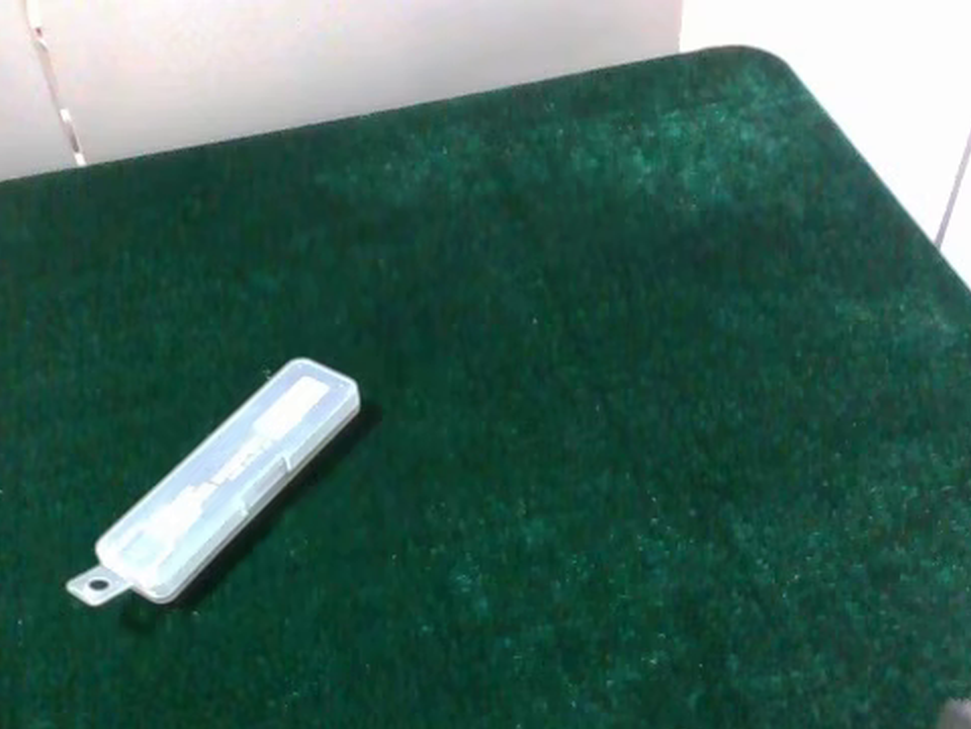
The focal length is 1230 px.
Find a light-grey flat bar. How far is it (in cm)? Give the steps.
Location: (219, 482)
Endpoints: (184, 458), (250, 524)
Apparent size = √((250 − 184)² + (524 − 458)²) = 93 px
True size ≈ 3.9 cm
Depth = focal length × true size ÷ apparent size = 1230 × 3.9 ÷ 93 = 51.6 cm
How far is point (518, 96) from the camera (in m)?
0.681
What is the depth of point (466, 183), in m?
0.631
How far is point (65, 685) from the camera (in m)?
0.448
